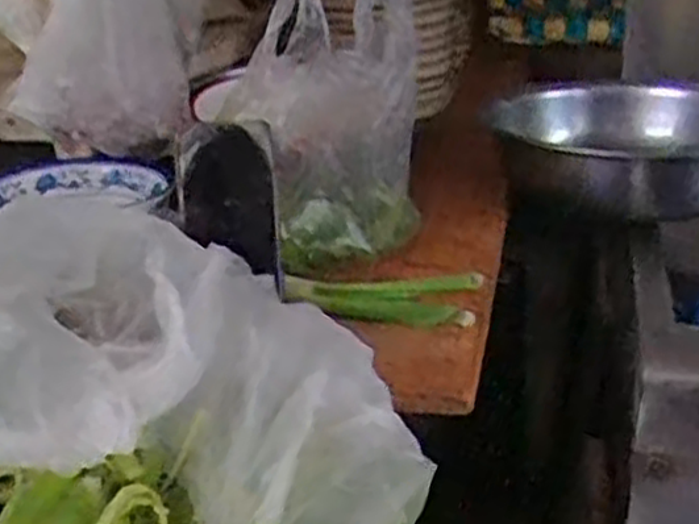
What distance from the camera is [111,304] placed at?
62.7 centimetres

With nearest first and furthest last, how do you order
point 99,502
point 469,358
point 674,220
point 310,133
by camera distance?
point 99,502 < point 469,358 < point 310,133 < point 674,220

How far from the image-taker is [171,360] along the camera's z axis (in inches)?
20.97

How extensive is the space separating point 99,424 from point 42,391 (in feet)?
0.109

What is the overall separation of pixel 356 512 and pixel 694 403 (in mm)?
382

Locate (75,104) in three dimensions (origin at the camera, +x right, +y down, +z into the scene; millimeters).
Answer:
(-210, -121, 735)

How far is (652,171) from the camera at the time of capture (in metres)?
0.931

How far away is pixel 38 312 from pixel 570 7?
61.90 inches

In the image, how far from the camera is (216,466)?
0.496 meters

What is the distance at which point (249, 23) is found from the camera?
48.43 inches

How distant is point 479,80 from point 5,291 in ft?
3.093

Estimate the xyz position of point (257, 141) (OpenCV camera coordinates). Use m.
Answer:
(-0.071, -0.093, 0.728)

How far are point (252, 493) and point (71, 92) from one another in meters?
0.387

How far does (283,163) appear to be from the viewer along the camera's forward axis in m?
0.807

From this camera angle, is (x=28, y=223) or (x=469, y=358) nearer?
(x=28, y=223)

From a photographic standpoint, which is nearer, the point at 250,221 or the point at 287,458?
the point at 287,458

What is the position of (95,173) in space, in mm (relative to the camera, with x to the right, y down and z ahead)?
(-215, -75, 807)

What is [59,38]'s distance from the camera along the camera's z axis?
0.747 metres

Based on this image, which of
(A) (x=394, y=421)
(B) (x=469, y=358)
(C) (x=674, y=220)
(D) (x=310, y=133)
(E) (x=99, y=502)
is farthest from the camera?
(C) (x=674, y=220)

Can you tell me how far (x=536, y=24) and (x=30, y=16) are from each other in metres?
1.336

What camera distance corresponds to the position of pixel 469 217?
0.906 metres

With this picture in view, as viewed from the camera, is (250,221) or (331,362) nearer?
(331,362)

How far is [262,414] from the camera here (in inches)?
20.52
